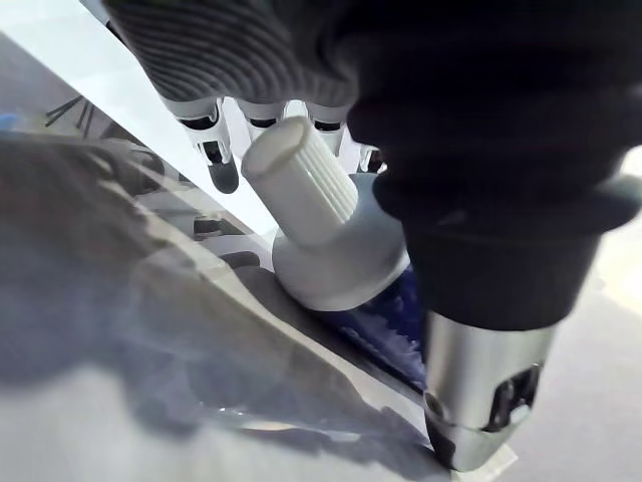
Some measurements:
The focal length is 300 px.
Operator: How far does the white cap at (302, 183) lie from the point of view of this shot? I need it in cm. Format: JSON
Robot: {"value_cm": 8.7}
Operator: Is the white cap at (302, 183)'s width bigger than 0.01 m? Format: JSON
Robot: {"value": true}
